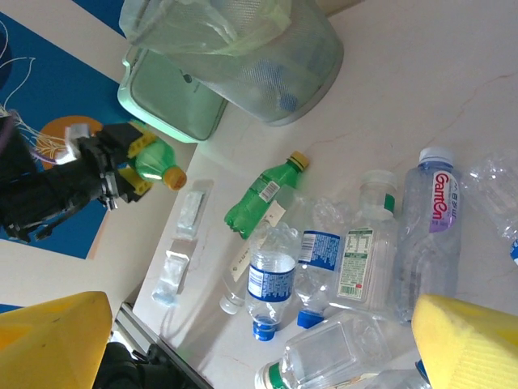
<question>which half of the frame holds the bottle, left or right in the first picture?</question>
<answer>right</answer>
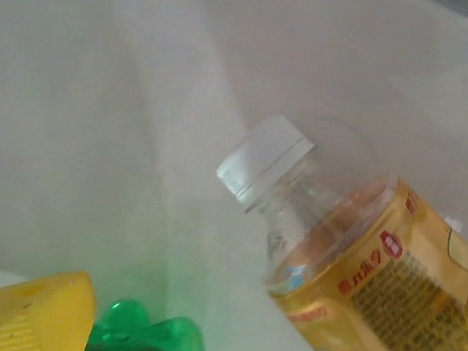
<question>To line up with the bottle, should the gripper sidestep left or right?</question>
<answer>right</answer>
